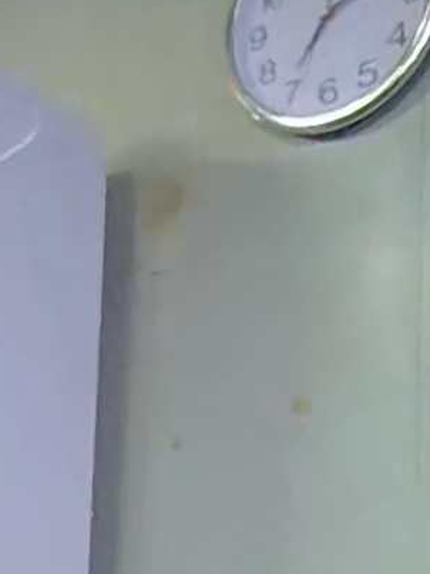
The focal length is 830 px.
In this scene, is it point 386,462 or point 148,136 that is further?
point 148,136

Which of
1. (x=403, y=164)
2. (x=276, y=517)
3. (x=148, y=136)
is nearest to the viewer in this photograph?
(x=403, y=164)

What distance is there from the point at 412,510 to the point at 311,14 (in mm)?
586

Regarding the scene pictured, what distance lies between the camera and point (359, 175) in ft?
3.322

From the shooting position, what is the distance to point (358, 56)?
95.2 cm

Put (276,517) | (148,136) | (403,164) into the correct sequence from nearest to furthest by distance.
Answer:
1. (403,164)
2. (276,517)
3. (148,136)

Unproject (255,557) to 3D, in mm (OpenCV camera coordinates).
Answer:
(52, 349, 1071)

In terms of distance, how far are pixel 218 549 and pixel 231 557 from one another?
0.022 metres

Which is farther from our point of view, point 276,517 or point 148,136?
point 148,136

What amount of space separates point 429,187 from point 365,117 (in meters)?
0.108

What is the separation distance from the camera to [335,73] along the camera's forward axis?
97.2cm

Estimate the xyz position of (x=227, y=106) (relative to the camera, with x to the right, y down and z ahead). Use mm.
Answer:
(15, -246, 1148)

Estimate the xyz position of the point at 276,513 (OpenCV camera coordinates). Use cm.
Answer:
(8.0, 29.5, 108.8)

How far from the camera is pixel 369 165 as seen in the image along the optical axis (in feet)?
3.272

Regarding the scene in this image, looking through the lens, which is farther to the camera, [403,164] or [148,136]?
[148,136]

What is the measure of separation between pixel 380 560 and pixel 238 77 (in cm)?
61.7

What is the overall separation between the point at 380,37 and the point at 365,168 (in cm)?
14.9

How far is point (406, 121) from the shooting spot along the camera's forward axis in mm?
946

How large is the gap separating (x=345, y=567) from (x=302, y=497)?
10.5cm

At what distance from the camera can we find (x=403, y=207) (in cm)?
98.4

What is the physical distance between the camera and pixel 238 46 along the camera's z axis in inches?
40.72

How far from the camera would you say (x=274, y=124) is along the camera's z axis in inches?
39.87

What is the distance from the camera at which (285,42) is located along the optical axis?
100.2 centimetres
